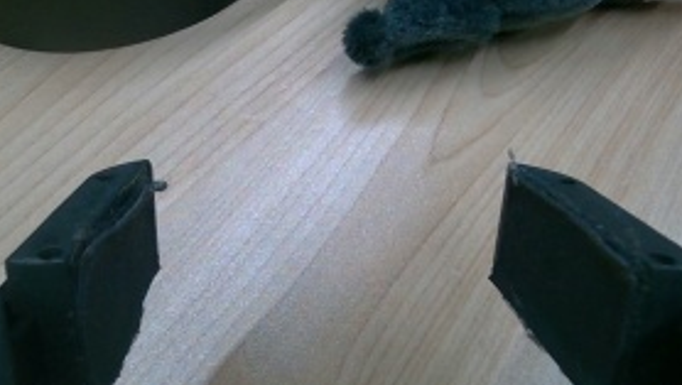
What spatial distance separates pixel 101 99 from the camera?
16.3cm

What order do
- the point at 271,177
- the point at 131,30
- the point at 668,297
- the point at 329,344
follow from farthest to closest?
the point at 131,30, the point at 271,177, the point at 329,344, the point at 668,297

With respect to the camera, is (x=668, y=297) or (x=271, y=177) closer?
(x=668, y=297)

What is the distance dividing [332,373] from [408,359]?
0.057 feet

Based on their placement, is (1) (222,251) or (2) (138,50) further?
(2) (138,50)

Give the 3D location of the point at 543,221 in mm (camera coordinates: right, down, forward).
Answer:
(31, 4, 88)

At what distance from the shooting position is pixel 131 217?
0.082 meters

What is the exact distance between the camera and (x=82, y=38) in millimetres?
169

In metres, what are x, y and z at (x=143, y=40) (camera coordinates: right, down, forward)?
(-0.069, -0.053, 0.177)

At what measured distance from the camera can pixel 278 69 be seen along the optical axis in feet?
0.563

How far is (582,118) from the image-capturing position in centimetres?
16.3

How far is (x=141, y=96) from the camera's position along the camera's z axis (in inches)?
6.46

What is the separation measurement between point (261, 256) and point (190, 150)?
0.041 m

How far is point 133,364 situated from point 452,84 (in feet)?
0.396

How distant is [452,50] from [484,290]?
8.3 cm

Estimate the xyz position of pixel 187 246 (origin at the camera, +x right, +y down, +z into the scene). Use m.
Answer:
(-0.040, 0.014, 0.137)

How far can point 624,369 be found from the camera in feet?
0.244

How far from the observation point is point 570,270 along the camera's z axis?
3.25 inches

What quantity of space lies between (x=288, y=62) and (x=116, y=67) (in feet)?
0.191

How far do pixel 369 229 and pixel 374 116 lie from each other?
0.126ft

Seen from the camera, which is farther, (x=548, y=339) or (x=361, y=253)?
(x=361, y=253)

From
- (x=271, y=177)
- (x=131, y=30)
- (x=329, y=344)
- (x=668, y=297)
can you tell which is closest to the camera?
(x=668, y=297)

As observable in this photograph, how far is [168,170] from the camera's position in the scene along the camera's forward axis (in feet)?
0.490
